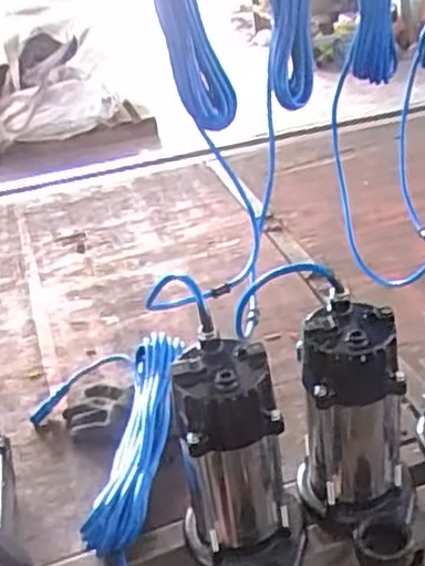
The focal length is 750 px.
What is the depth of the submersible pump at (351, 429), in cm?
72.8
